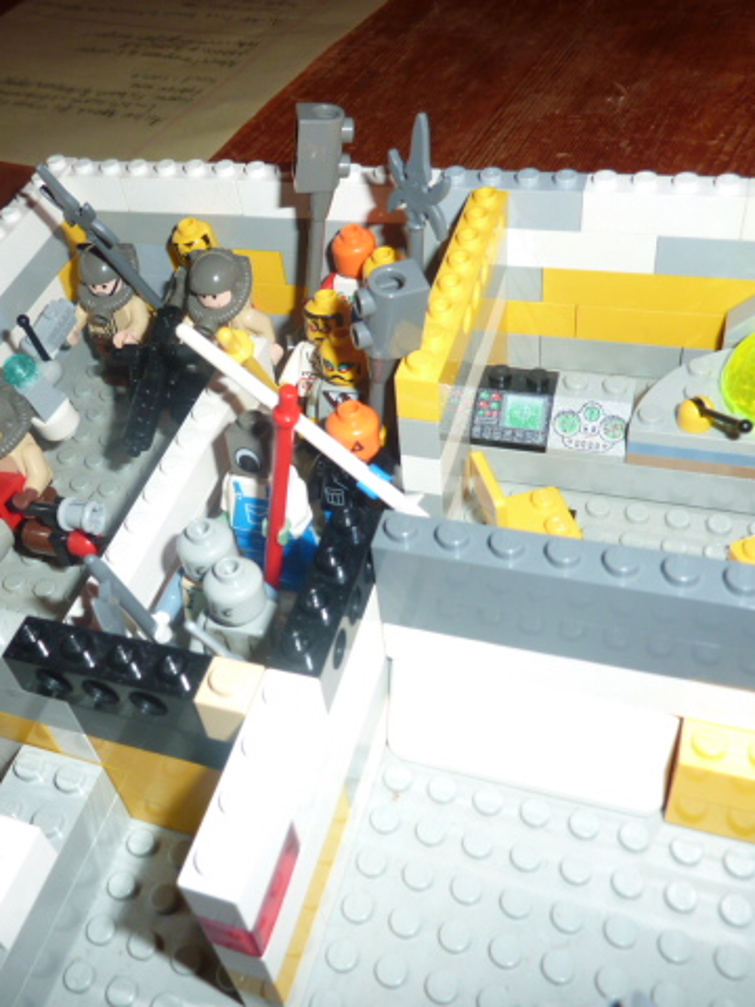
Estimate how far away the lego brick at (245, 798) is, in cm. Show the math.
Edges: (302, 676), (212, 944)
True size ≈ 3.7 cm
Size in the image = √((302 - 212)² + (944 - 676)²) = 283 px
Focal length ≈ 970 px
Depth = focal length × true size / size in the image = 970 × 3.7 / 283 = 12.7 cm
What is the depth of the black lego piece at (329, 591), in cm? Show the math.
Edges: (367, 504), (294, 674)
True size ≈ 2.8 cm
Size in the image = √((367 - 294)² + (674 - 504)²) = 185 px
Depth = focal length × true size / size in the image = 970 × 2.8 / 185 = 14.7 cm
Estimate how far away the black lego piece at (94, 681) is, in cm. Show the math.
Edges: (5, 650), (197, 692)
True size ≈ 2.9 cm
Size in the image = √((197 - 5)² + (692 - 650)²) = 197 px
Depth = focal length × true size / size in the image = 970 × 2.9 / 197 = 14.3 cm
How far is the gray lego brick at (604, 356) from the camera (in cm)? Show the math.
Edges: (542, 352), (680, 364)
True size ≈ 3.4 cm
Size in the image = √((680 - 542)² + (364 - 352)²) = 139 px
Depth = focal length × true size / size in the image = 970 × 3.4 / 139 = 23.7 cm
